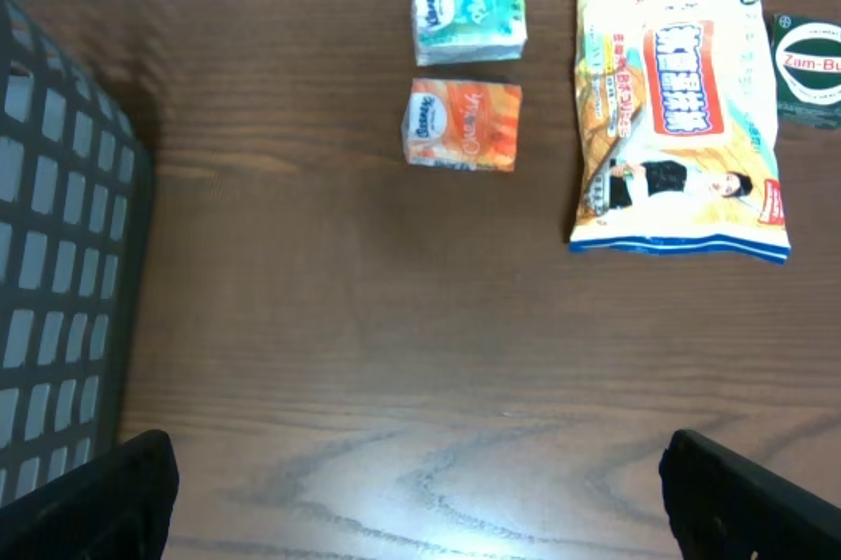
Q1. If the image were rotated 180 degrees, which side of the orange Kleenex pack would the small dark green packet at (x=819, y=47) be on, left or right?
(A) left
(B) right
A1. A

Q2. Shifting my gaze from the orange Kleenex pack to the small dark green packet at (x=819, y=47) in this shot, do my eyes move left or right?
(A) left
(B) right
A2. B

